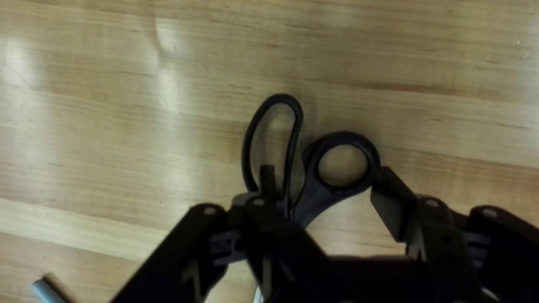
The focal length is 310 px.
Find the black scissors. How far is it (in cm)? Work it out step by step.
Position in the image: (321, 195)
Endpoints: (245, 132), (355, 194)
Size in the image = √((355 - 245)² + (194 - 132)²) = 126 px
True size ≈ 7.3 cm
Distance from the camera = focal length × true size / size in the image = 310 × 7.3 / 126 = 18.0 cm
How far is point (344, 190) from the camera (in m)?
0.18
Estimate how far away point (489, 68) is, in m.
0.16
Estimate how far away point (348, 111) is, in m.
0.17
